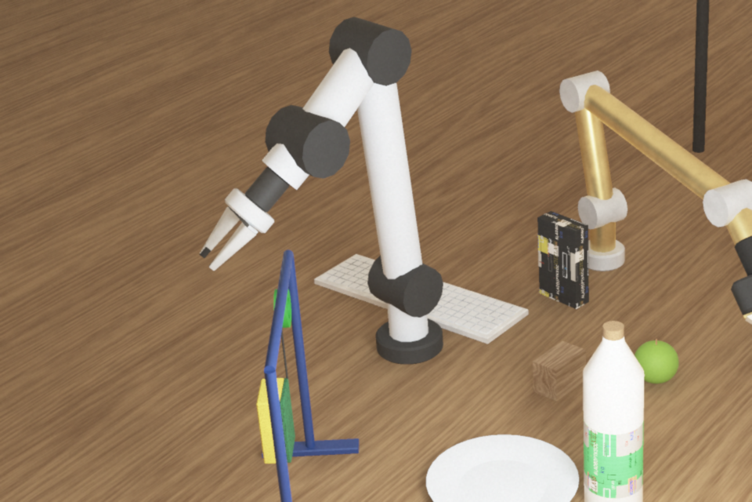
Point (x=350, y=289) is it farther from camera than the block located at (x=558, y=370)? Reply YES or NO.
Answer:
YES
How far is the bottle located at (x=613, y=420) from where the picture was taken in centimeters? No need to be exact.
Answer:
205 cm.
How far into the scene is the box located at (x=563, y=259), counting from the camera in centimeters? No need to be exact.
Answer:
Maybe 268 cm.
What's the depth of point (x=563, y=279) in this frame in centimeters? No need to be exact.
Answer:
It's roughly 270 cm from the lens.
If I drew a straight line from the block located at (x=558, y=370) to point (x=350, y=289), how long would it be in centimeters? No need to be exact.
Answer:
I'd say 56 cm.
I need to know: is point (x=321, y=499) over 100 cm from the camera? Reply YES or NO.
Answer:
YES
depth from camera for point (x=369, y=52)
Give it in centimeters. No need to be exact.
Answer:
Point (x=369, y=52) sits about 227 cm away.
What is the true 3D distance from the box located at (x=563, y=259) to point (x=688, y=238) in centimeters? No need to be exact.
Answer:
Approximately 39 cm.
